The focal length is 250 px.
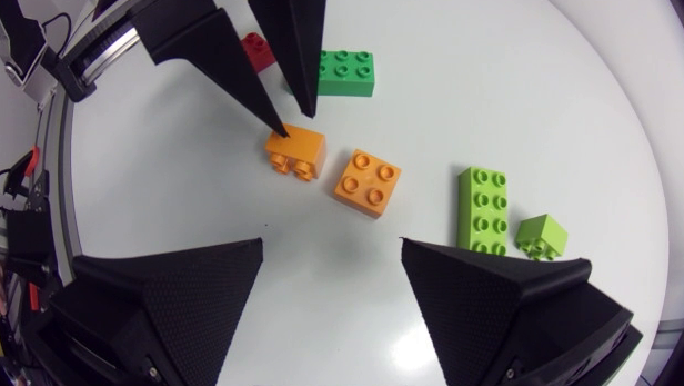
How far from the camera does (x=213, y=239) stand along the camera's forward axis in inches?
6.18

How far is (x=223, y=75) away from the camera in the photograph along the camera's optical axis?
82 mm

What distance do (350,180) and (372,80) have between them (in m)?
0.078

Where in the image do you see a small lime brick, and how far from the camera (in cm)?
(541, 234), 13.3 cm

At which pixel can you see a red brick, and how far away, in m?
[257, 50], 0.175 m

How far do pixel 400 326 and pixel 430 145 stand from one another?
129 mm

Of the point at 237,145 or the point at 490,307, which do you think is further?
the point at 237,145

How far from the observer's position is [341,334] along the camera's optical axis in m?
0.145

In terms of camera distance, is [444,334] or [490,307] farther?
[444,334]

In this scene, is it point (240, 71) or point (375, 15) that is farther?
point (375, 15)

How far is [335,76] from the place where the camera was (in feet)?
0.553

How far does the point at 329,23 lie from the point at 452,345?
0.862ft

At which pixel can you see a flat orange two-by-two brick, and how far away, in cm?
[368, 182], 14.9 cm

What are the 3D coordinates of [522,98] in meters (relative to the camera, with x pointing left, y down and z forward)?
(-0.183, -0.092, 0.194)

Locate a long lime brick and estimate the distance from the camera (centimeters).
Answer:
[482, 209], 14.7 centimeters

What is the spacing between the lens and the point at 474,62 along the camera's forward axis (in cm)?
20.2

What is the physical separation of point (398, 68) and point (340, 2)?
0.114 meters

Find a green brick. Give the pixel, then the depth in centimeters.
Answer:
(345, 73), 16.5 centimeters

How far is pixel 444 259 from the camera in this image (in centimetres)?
8.0

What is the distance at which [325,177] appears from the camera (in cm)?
17.0

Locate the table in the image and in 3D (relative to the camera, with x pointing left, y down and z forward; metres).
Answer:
[312, 281], at (0.018, 0.057, 0.153)

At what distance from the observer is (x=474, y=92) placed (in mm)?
192

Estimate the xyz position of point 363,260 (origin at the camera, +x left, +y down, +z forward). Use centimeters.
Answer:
(-1.4, 4.3, 15.7)
